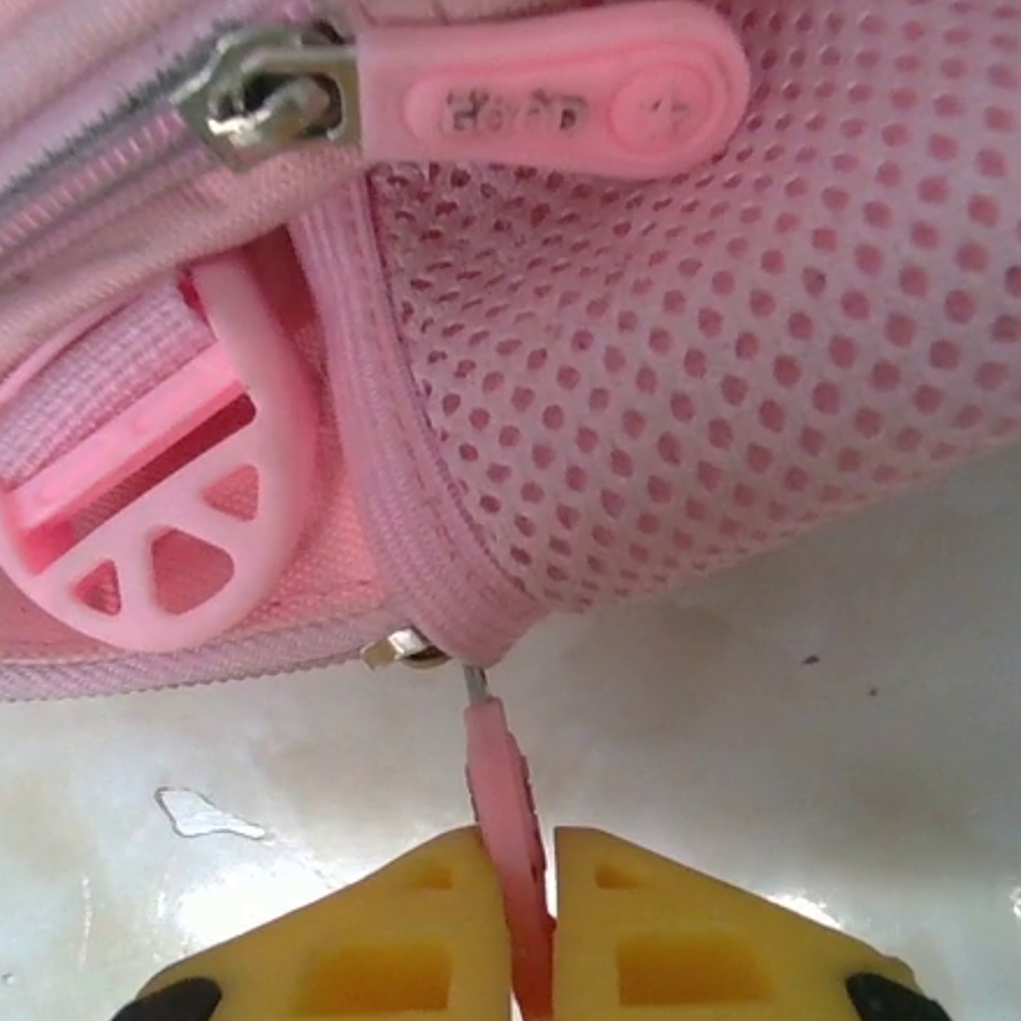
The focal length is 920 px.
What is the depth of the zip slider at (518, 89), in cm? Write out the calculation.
True size ≈ 4.3 cm
Edges: (182, 89), (748, 89)
Size in the image = 748 - 182 = 566 px
Depth = focal length * true size / size in the image = 920 * 4.3 / 566 = 7.0 cm
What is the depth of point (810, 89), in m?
0.070
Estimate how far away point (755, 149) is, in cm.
7.1
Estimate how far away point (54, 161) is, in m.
0.072
